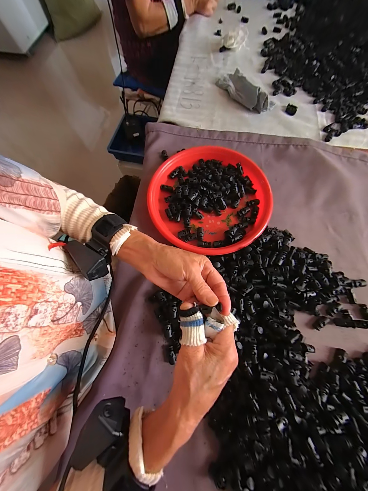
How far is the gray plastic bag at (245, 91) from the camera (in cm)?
47.0
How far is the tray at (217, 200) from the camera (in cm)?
37.4
